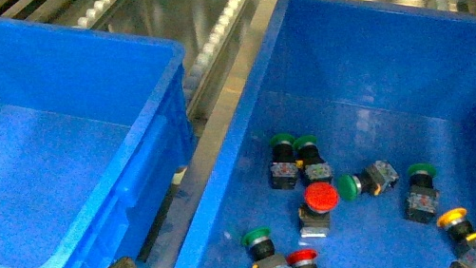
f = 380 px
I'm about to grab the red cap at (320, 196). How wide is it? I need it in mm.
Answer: 40
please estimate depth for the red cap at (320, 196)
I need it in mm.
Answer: 450
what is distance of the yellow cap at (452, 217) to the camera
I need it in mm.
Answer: 484
